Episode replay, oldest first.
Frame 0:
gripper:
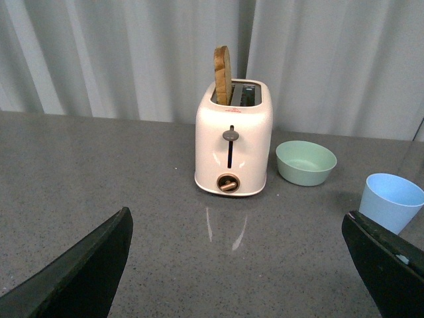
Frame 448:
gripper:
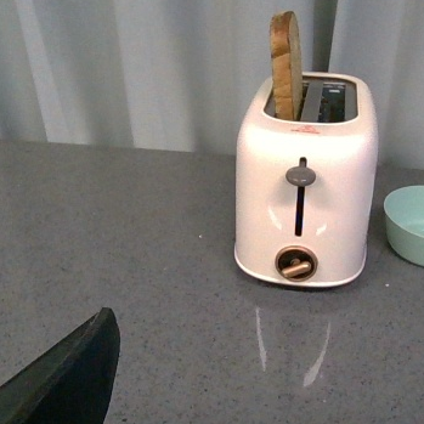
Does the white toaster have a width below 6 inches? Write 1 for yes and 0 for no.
1
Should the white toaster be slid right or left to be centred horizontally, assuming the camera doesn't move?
Left
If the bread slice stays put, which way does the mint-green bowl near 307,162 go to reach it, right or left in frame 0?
Left
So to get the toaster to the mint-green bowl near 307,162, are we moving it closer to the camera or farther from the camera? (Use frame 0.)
Farther
